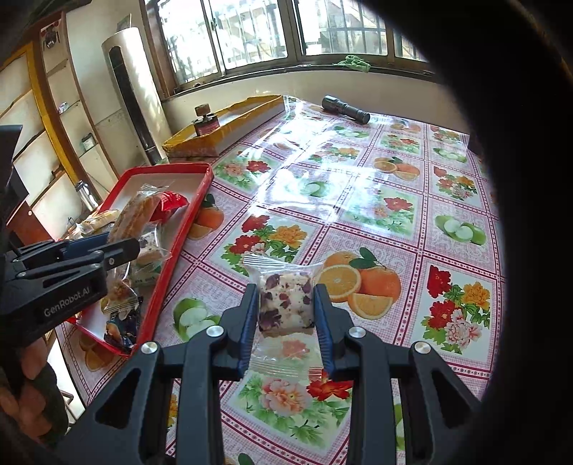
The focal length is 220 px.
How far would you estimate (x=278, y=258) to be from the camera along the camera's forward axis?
25.2 cm

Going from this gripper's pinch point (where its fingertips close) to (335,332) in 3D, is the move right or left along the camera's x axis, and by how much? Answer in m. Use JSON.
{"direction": "right", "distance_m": 0.019}

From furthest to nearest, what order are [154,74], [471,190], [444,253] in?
[154,74] > [471,190] > [444,253]

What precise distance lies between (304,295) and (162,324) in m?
0.19

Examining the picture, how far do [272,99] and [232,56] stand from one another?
128.7 centimetres

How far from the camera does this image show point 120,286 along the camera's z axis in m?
0.19

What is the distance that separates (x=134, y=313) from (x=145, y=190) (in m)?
0.13

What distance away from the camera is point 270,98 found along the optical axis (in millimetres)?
523

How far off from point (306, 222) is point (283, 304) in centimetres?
18.1

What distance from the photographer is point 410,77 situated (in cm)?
78.7

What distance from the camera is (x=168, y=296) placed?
0.763 feet

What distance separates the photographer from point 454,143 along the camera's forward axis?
1.289 ft

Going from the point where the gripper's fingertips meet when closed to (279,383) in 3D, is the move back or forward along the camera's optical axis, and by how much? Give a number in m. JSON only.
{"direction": "forward", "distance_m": 0.030}

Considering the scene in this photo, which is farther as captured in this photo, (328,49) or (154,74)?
(154,74)

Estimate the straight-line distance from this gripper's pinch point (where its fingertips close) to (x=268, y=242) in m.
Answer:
0.15

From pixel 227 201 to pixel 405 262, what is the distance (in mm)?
259

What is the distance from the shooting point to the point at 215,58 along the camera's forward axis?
1.25 m

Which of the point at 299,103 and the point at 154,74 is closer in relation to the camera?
the point at 299,103

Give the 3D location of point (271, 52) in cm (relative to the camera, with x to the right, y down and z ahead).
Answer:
(-9.0, -127.8, 113.9)

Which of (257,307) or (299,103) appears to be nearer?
(257,307)

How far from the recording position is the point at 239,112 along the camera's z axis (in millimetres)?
571

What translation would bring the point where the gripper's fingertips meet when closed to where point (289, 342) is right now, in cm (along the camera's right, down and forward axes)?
(0.4, 6.1, 5.5)

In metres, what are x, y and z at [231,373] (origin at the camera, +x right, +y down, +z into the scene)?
(-0.018, 0.048, 0.064)

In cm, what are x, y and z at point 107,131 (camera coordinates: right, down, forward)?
(-162.8, -97.2, 137.0)

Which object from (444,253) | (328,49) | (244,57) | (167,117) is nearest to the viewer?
(444,253)

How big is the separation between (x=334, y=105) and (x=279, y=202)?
0.42 m

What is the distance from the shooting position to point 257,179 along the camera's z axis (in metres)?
0.36
